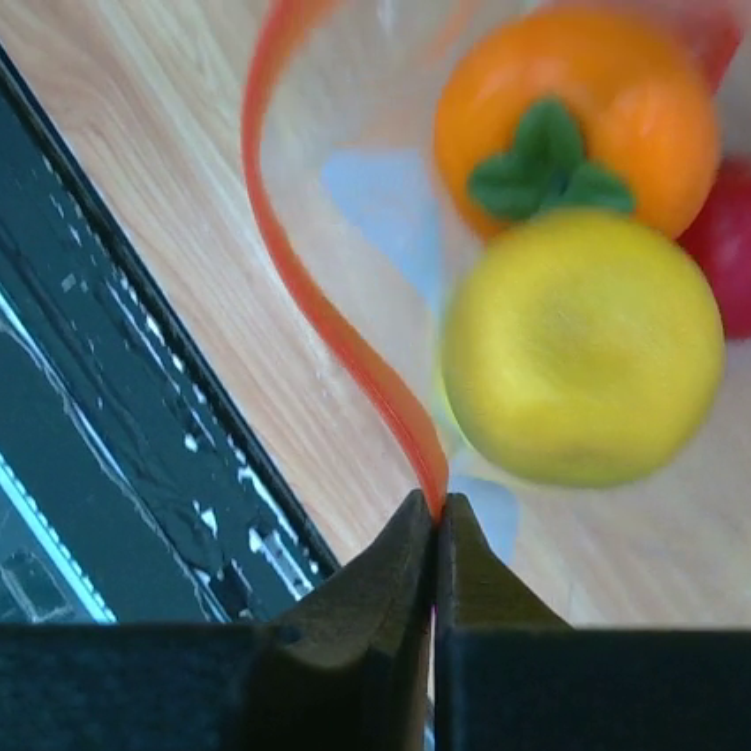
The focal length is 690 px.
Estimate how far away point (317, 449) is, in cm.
35.5
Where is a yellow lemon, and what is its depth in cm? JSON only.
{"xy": [582, 343], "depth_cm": 16.0}
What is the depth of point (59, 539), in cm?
37.6
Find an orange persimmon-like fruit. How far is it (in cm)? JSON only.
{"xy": [637, 96], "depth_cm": 18.5}
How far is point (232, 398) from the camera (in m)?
0.356
